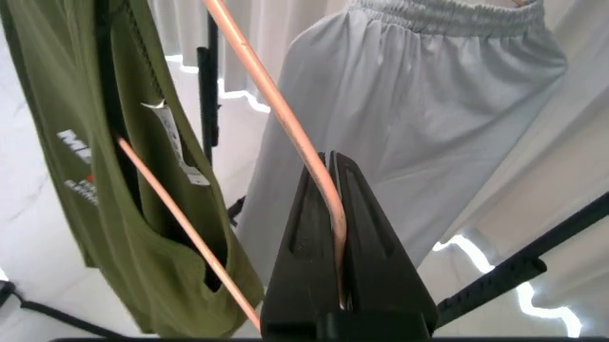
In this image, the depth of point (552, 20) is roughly 80.0 centimetres.
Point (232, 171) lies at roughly 144.1 centimetres from the camera.
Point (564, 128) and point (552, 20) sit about 31.0 centimetres from each other.
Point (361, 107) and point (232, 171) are 111.1 centimetres apart.
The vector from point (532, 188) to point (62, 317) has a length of 157.4 centimetres.
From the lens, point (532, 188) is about 106.4 centimetres away.
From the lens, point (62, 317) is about 91.5 centimetres away.
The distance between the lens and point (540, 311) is 122.6 centimetres.
